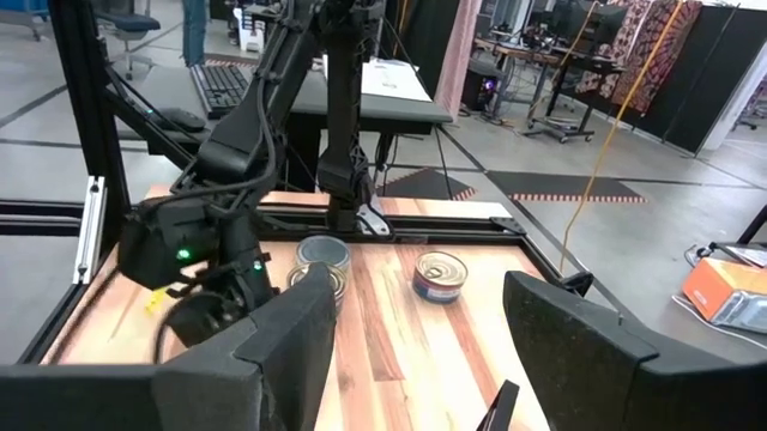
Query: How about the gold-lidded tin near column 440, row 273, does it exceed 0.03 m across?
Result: yep
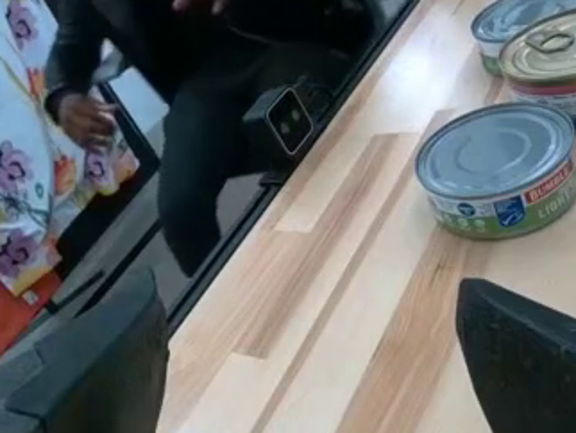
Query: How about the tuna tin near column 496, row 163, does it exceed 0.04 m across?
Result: yep
